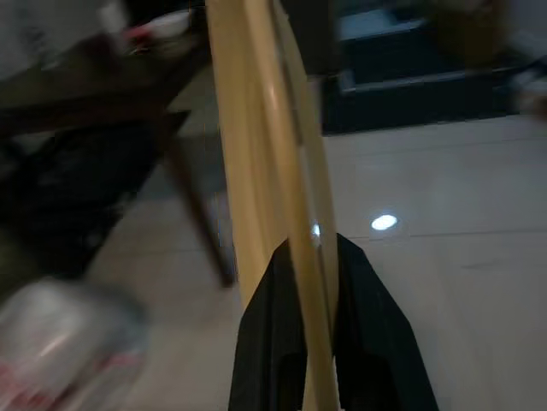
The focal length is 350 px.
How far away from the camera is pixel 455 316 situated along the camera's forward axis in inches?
34.49

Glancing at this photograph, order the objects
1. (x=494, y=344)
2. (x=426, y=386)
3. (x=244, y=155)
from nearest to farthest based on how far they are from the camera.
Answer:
(x=426, y=386) < (x=244, y=155) < (x=494, y=344)

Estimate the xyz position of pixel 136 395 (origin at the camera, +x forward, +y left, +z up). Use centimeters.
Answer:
(90.9, 36.0, -50.9)

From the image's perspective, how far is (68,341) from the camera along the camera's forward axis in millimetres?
813

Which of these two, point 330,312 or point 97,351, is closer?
point 330,312

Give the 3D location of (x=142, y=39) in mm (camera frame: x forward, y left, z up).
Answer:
(1112, 421, 515)

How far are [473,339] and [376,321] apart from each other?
94.6 cm

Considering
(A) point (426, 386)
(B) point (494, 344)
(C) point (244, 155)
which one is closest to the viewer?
(A) point (426, 386)

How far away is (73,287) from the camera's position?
0.906 metres

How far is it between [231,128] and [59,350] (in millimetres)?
865

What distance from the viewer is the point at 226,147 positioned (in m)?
0.187

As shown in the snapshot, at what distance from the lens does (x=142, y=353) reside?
3.269 ft

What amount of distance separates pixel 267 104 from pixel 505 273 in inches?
43.11

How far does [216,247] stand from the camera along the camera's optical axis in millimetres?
994

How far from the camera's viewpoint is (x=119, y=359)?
0.935 m

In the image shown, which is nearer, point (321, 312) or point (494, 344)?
point (321, 312)

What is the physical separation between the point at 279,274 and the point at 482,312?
3.228 feet

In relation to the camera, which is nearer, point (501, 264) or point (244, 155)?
point (244, 155)

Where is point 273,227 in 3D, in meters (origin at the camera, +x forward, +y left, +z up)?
(0.168, 0.000, -0.013)

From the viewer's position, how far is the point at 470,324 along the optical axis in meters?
0.857

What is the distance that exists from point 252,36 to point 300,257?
4.3cm

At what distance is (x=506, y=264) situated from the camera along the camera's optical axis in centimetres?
95.9

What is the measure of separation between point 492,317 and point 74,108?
3.791 feet
